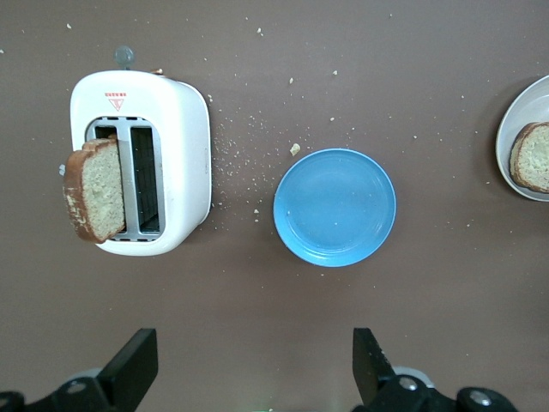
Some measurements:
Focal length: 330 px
To be in line with the blue plate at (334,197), the fingertips should slide 10.5 cm right.
The remaining forward travel before the fingers are even with the toaster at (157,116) is 22.2 cm.
Looking down the gripper's axis, the fingertips are behind the blue plate by 39.0 cm.
Compared with the jaws, the toaster is off to the left.
For the fingers to point right at the toaster, the wrist-cam view says move up.
